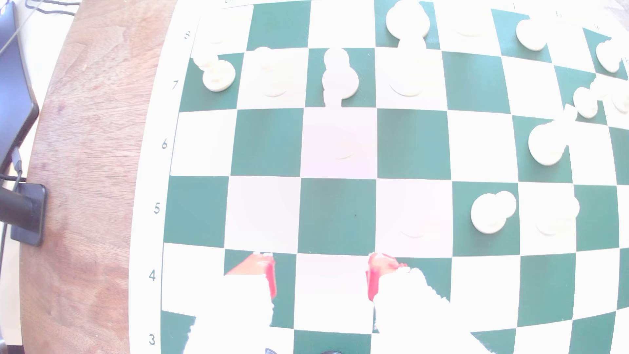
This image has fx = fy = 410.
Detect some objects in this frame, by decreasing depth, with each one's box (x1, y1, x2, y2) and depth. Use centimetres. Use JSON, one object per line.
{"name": "white chess piece", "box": [198, 4, 229, 44], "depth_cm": 23.0}
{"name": "white chess piece", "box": [254, 47, 294, 97], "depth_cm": 21.6}
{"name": "white chess piece", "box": [193, 49, 236, 92], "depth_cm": 21.4}
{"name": "white chess piece", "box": [389, 36, 429, 97], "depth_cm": 20.9}
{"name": "white chess piece", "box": [322, 48, 359, 107], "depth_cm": 20.8}
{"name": "white chess piece", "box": [516, 19, 546, 51], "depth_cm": 20.4}
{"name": "white chess piece", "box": [322, 126, 358, 160], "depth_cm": 20.4}
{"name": "green and white chessboard", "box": [129, 0, 629, 354], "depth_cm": 20.3}
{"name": "white chess piece", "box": [596, 40, 621, 73], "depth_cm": 19.7}
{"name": "white chess piece", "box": [573, 87, 598, 119], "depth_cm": 19.2}
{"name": "white chess piece", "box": [394, 208, 429, 239], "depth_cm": 19.1}
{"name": "white chess piece", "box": [528, 104, 577, 166], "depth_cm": 18.9}
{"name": "white chess piece", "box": [470, 191, 517, 234], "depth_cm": 18.6}
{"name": "white chess piece", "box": [536, 196, 580, 236], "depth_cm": 18.4}
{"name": "white chess piece", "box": [590, 76, 610, 101], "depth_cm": 17.3}

